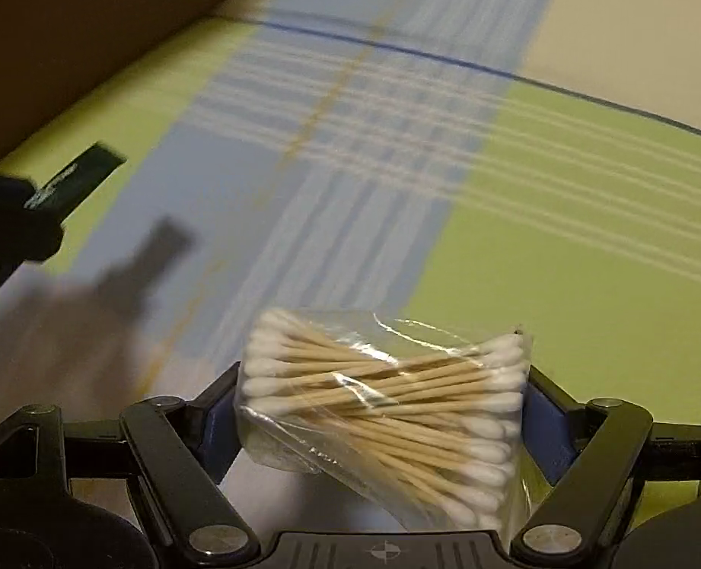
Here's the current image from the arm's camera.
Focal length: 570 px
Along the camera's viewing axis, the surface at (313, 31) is 27.6 cm out.
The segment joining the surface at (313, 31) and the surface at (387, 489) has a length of 24.1 cm.
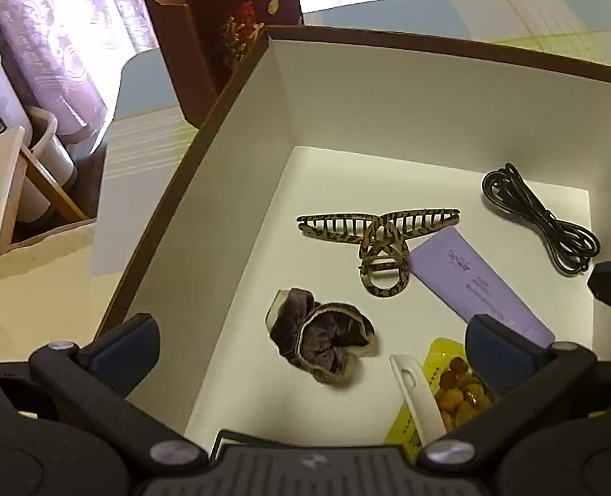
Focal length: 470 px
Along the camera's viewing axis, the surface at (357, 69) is 28.6 cm out.
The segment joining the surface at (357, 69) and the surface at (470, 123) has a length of 8.6 cm.
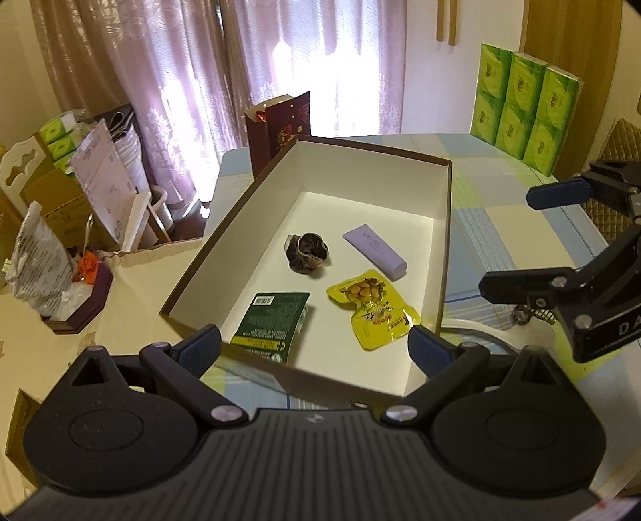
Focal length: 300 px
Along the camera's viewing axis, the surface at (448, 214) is 32.1 cm out.
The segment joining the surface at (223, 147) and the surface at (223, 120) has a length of 16.0 cm.
